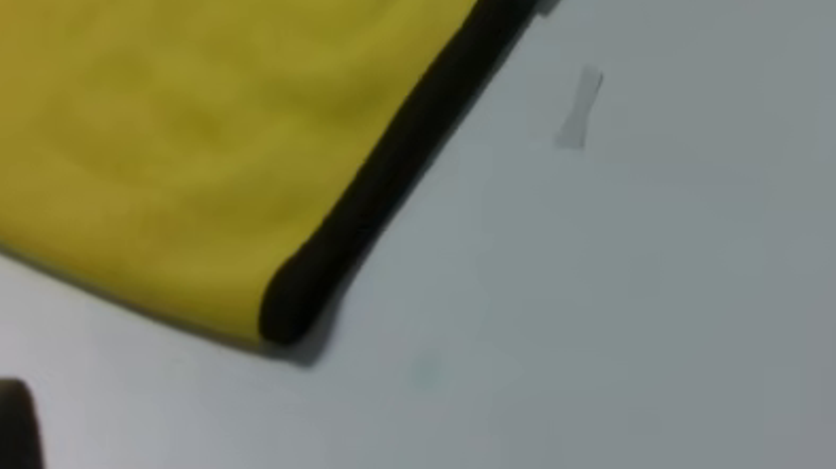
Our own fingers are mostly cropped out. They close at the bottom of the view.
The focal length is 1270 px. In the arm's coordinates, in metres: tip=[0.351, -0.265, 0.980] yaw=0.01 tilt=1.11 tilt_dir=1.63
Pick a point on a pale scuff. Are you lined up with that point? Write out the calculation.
Pale scuff: pixel (578, 105)
Going straight down, the gripper lands: below the image
Gap right in the image: about 0.008 m
Gap up in the image: about 0.269 m
Image right, in the arm's axes = (cos(yaw), sin(yaw)) = (cos(0.01), sin(0.01)) = (1.000, 0.010)
Image up, in the arm's axes = (-sin(yaw), cos(yaw)) = (-0.010, 1.000)
Move = gap right * image right + gap up * image up = 0.008 * (1.000, 0.010) + 0.269 * (-0.010, 1.000) = (0.005, 0.269) m
Goal = tip + move = (0.351, -0.265) + (0.005, 0.269) = (0.356, 0.004) m
Length of the move = sqrt(0.005^2 + 0.269^2) = 0.269 m
Lined up (within 0.02 m)? 0.269 >= 0.02, so no
